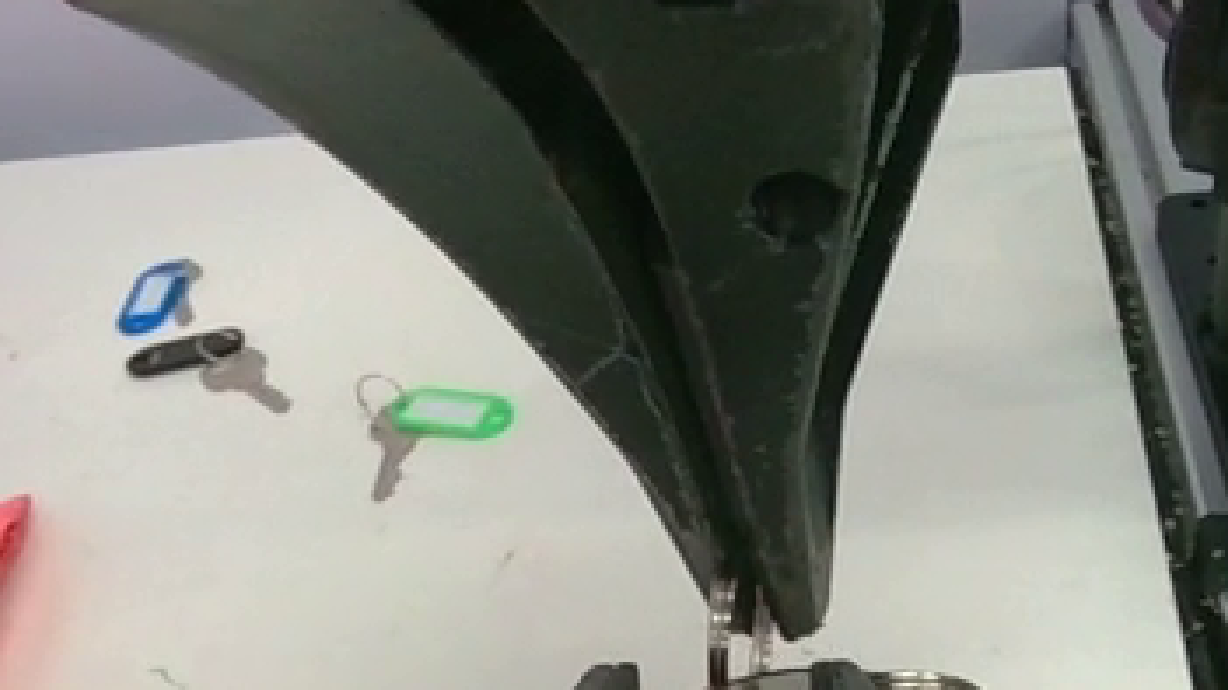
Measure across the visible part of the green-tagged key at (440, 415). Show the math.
Actual size ~ 4.7 cm
Edges: (390, 415), (512, 415)
Apparent size = 512 - 390 = 122 px
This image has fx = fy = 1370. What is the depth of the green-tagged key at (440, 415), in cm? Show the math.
Depth = focal length * actual size / apparent size = 1370 * 4.7 / 122 = 52.8 cm
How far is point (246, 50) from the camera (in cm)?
8.8
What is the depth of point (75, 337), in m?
0.58
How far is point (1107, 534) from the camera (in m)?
0.42
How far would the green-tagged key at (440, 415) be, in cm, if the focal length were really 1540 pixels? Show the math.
Depth = focal length * actual size / apparent size = 1540 * 4.7 / 122 = 59.3 cm
